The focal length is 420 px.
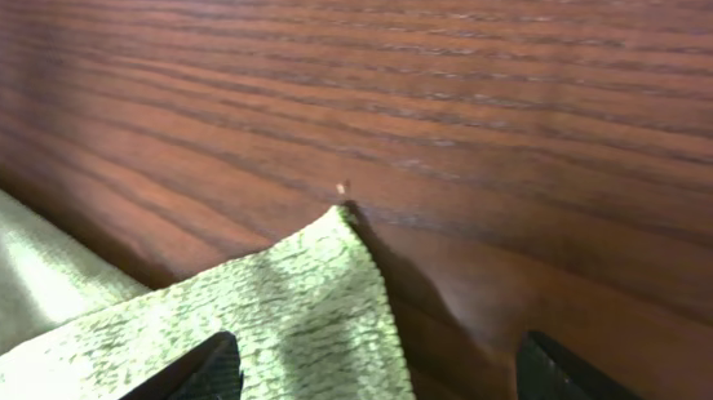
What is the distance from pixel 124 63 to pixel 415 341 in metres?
0.169

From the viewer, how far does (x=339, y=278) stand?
0.123 meters

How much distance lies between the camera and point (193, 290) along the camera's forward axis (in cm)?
14.3

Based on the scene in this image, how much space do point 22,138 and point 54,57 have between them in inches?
1.71

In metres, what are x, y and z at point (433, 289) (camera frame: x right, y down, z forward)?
(0.022, 0.025, 0.116)

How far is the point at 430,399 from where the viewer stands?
11.2 cm

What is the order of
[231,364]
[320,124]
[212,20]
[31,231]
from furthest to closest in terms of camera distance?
1. [31,231]
2. [212,20]
3. [320,124]
4. [231,364]

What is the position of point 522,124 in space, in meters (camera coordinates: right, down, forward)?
(0.045, -0.020, 0.111)

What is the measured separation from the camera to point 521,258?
0.107m

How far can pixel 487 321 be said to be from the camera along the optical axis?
108mm

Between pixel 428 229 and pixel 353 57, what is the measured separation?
0.201 feet

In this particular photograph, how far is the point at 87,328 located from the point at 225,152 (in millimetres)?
81

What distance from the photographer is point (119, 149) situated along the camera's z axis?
0.594ft

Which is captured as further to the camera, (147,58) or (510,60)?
(147,58)

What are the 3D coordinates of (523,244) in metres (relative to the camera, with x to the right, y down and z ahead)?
(0.044, 0.012, 0.107)

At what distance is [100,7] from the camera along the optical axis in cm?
20.0

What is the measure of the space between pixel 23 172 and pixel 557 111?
23.8 centimetres

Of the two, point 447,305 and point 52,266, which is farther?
point 52,266

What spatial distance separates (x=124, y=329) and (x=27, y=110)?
0.459 ft

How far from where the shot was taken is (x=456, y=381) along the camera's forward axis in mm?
109

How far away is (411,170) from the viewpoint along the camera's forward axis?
12.3 cm

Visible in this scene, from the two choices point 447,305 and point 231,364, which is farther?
point 447,305

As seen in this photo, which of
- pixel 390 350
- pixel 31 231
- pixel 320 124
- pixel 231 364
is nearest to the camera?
pixel 231 364
